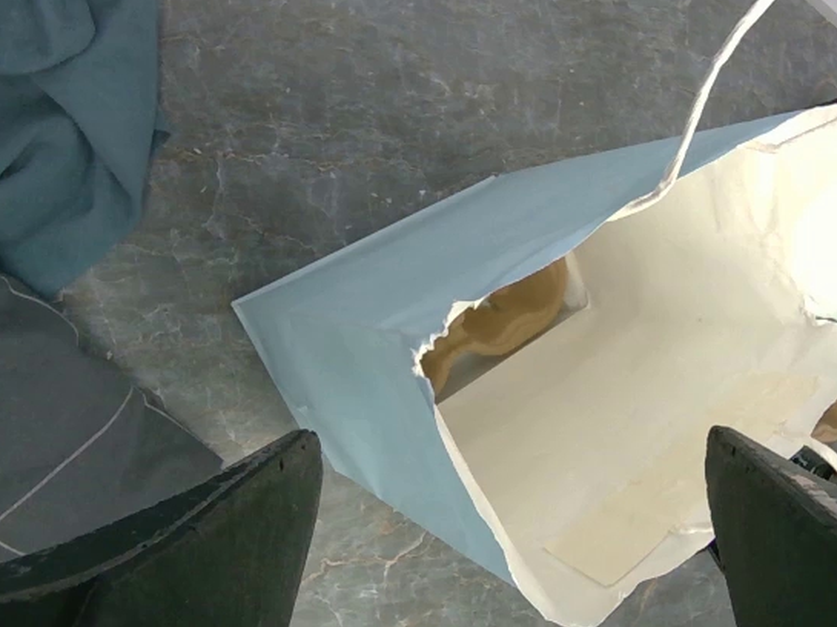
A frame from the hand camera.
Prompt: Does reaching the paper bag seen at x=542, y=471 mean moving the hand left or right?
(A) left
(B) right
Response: (B) right

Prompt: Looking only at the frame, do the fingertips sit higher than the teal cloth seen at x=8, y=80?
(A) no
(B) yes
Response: (A) no

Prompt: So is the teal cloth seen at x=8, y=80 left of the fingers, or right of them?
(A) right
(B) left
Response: (B) left

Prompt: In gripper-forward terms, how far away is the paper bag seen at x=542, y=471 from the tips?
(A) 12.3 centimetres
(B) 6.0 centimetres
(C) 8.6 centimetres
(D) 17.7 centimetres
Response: (C) 8.6 centimetres

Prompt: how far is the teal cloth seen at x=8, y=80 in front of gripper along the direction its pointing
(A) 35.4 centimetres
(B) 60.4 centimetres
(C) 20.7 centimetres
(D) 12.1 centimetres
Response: (C) 20.7 centimetres

